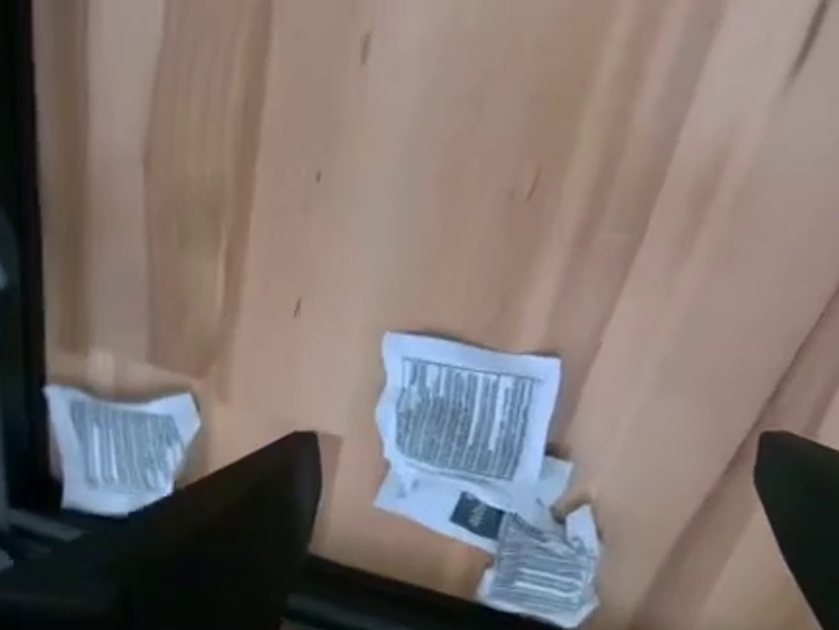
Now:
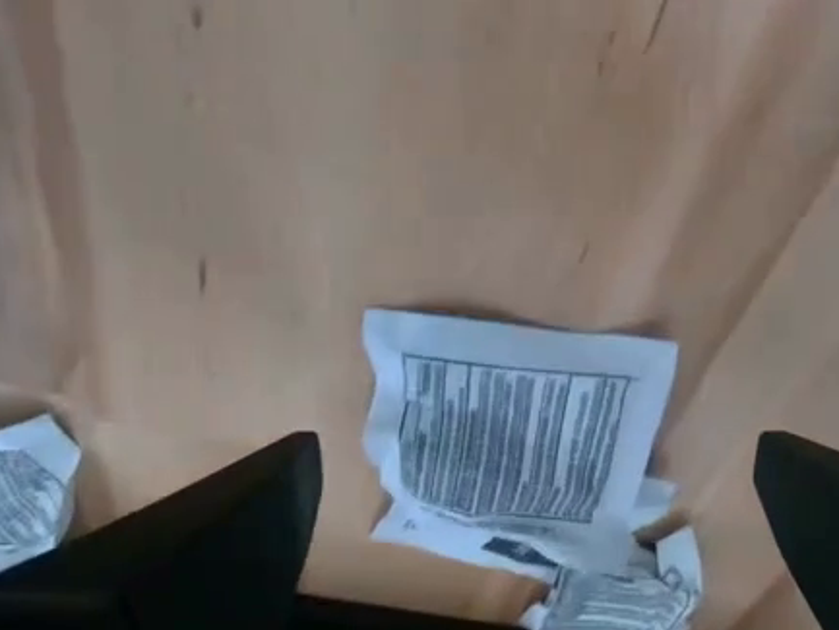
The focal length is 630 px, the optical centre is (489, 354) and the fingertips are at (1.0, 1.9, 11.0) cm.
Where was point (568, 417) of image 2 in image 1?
[498, 403]
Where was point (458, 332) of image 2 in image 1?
[434, 347]
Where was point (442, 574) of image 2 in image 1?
[421, 545]
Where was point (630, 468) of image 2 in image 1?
[536, 440]
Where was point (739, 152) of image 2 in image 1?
[582, 252]
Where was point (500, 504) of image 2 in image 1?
[454, 460]
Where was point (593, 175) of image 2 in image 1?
[508, 261]
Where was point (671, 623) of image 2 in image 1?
[582, 591]
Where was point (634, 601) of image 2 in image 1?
[552, 568]
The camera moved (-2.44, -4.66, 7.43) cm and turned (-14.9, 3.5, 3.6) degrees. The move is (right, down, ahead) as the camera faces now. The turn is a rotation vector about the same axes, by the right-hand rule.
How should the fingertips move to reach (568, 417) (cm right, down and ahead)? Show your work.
Same point in image 1: (498, 403)
Lens distortion: small
Corrected for the turn = (498, 403) rotated by (14.9, -3.5, -3.6) degrees = (457, 238)
Shift in y = 238 - 417 = -179 px
Pixels from centre = 238 - 354 = -116 px
Depth = (focal length × move down - pixels from centre × move ahead) / shift = (630 × (-4.66) - (-116) × 7.43) / (-179) = (-2935.8 - (-861.88)) / (-179) = -2073.92 / (-179) = 11.6 cm
Right of the camera = (x - centre x) × depth / focal length = (568 - 489) × 11.6 / 630 = 1.5 cm
Down from the camera = (y - centre y) × depth / focal length = (417 - 354) × 11.6 / 630 = 1.2 cm
Offset = (right, down, depth) - fingertips = (1.5, 1.2, 11.6) - (1.0, 1.9, 11.0) = (0.5, -0.7, 0.6) cm
Between the fingers? maybe
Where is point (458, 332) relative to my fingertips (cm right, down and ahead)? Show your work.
Same point in image 1: (434, 347)
Lens distortion: small
Corrected for the turn = (434, 347) rotated by (14.9, -3.5, -3.6) degrees = (386, 183)
Shift in y = 183 - 332 = -149 px
Pixels from centre = 183 - 354 = -171 px
Depth = (focal length × move down - pixels from centre × move ahead) / shift = (630 × (-4.66) - (-171) × 7.43) / (-149) = (-2935.8 - (-1270.53)) / (-149) = -1665.27 / (-149) = 11.2 cm
Right of the camera = (x - centre x) × depth / focal length = (458 - 489) × 11.2 / 630 = -0.6 cm
Down from the camera = (y - centre y) × depth / focal length = (332 - 354) × 11.2 / 630 = -0.4 cm
Offset = (right, down, depth) - fingertips = (-0.6, -0.4, 11.2) - (1.0, 1.9, 11.0) = (-1.6, -2.3, 0.2) cm
Between the fingers? no
